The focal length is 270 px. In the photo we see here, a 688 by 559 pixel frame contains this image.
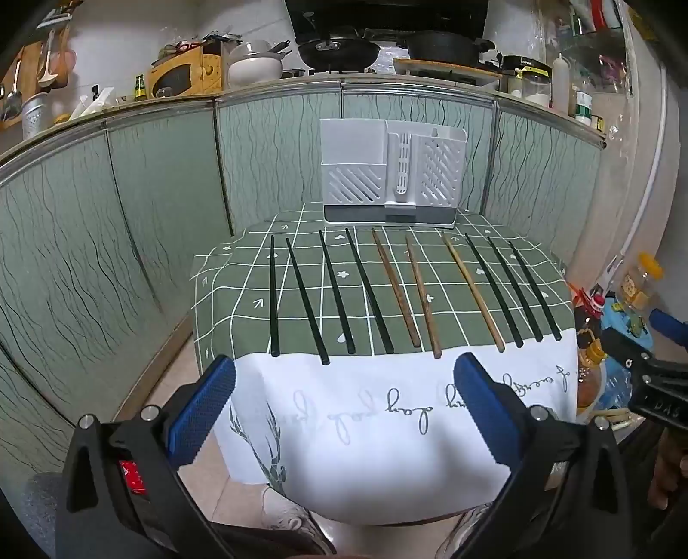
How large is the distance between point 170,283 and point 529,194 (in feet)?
3.781

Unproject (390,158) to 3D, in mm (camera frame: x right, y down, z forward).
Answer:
(75, -202, 383)

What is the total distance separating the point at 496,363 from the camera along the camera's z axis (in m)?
0.219

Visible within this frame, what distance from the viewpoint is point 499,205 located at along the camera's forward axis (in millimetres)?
695

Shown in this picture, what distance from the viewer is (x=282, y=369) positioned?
21.8 cm

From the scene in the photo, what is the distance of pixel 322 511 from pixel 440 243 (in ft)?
1.281

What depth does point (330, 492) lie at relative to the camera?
0.481ft

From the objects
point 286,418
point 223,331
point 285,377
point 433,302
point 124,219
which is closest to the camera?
point 286,418

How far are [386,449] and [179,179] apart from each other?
0.844m

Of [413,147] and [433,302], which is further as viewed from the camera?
[413,147]

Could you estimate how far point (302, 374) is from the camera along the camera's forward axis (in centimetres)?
21.5

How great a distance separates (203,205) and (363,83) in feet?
2.127

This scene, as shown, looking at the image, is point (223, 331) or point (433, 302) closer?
point (223, 331)

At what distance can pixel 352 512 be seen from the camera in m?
0.135

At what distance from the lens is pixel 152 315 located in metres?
0.620

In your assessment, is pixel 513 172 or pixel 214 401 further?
pixel 513 172

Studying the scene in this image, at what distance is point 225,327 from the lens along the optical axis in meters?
0.262

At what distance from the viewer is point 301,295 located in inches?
11.81

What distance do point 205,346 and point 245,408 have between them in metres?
0.125

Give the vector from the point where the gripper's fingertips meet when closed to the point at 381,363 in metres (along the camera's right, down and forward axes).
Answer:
(0.033, 0.035, 0.094)

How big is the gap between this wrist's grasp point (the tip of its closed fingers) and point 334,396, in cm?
8.6

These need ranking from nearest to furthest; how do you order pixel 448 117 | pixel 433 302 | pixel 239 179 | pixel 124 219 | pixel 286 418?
pixel 286 418 → pixel 433 302 → pixel 124 219 → pixel 448 117 → pixel 239 179

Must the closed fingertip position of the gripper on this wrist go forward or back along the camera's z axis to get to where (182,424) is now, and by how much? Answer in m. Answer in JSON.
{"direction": "back", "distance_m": 0.069}

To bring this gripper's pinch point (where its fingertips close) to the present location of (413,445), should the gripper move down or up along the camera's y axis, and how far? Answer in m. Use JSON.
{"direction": "down", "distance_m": 0.081}

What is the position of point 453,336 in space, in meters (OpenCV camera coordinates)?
(0.112, 0.052, 0.249)

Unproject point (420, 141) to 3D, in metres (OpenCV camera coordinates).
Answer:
(0.121, -0.224, 0.358)

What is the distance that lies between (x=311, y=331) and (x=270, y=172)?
0.732 m
